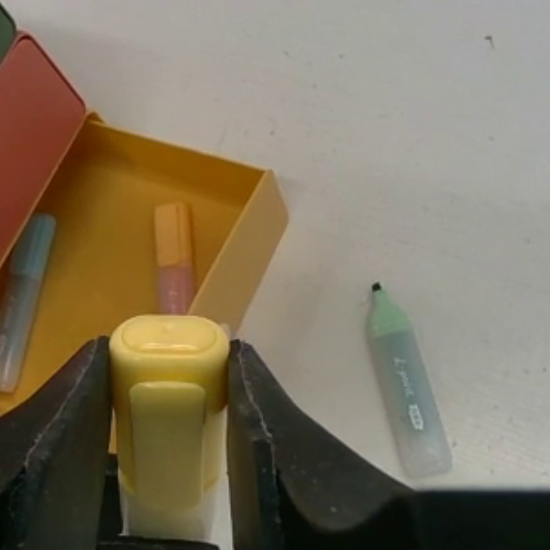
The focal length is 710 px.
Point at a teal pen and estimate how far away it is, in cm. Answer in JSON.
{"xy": [420, 434], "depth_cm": 35.4}
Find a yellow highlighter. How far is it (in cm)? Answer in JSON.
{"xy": [169, 362], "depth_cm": 13.3}
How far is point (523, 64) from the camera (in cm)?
41.3
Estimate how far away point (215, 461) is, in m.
0.15
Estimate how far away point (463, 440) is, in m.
0.36
